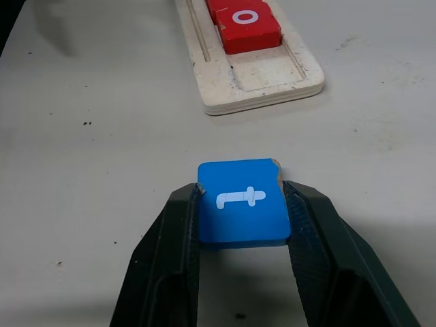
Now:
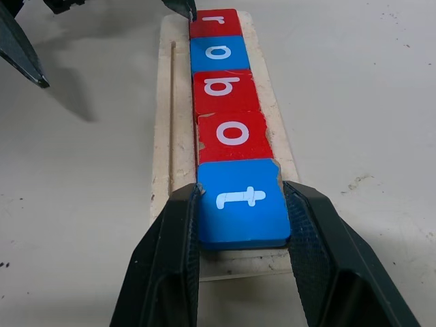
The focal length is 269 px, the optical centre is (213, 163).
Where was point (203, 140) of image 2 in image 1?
[223, 23]
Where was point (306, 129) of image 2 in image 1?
[300, 15]
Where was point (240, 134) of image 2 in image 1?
[251, 17]
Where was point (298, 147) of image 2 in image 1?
[296, 26]
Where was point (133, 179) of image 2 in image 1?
[174, 61]
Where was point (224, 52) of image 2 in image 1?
out of view
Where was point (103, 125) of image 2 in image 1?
[140, 34]
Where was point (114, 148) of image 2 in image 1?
[153, 46]
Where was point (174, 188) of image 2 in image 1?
[208, 58]
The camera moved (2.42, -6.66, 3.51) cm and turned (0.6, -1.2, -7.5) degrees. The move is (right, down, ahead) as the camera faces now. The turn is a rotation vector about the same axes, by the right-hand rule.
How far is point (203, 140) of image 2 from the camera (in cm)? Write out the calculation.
In image 1: (223, 23)
Lens distortion: small
Without the rotation = (223, 23) rotated by (-0.6, 1.2, 7.5) degrees = (247, 29)
Shift in y = 29 - 140 = -111 px
Pixels from centre = 29 - 163 = -134 px
Depth = (focal length × move down - pixels from centre × move ahead) / shift = (269 × (-6.66) - (-134) × 3.51) / (-111) = (-1791.54 - (-470.34)) / (-111) = -1321.2 / (-111) = 11.9 cm
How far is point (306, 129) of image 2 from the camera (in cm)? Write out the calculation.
In image 1: (300, 15)
Lens distortion: small
Without the rotation = (300, 15) rotated by (-0.6, 1.2, 7.5) degrees = (324, 30)
Shift in y = 30 - 129 = -99 px
Pixels from centre = 30 - 163 = -133 px
Depth = (focal length × move down - pixels from centre × move ahead) / shift = (269 × (-6.66) - (-133) × 3.51) / (-99) = (-1791.54 - (-466.83)) / (-99) = -1324.71 / (-99) = 13.4 cm
